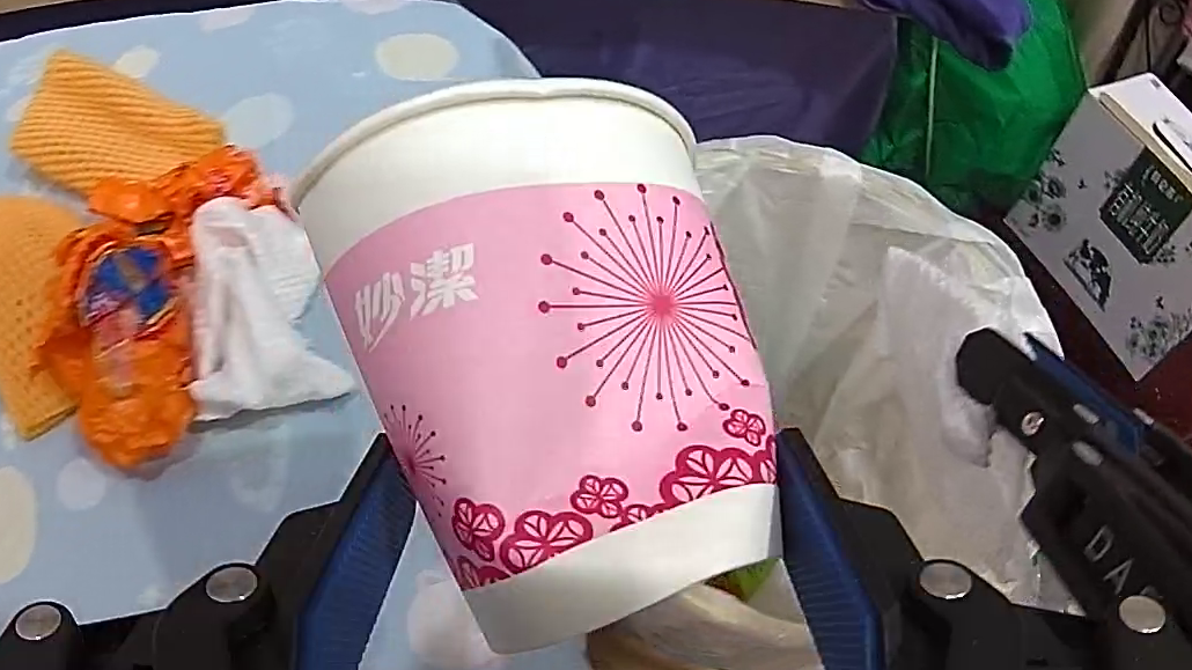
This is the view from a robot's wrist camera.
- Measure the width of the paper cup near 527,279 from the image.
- approximately 6.1 cm
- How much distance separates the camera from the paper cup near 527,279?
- approximately 10.2 cm
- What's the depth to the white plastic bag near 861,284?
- approximately 38.8 cm
